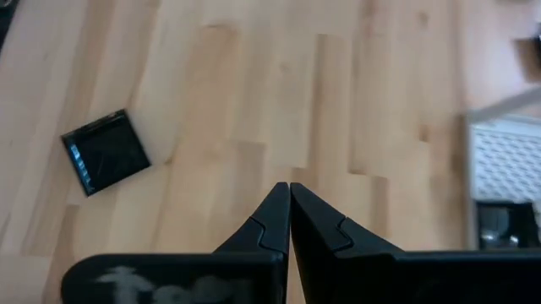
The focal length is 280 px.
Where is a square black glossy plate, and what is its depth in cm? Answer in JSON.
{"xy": [104, 148], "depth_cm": 25.4}
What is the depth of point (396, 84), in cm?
30.5
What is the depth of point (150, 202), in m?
0.26
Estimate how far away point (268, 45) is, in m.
0.30
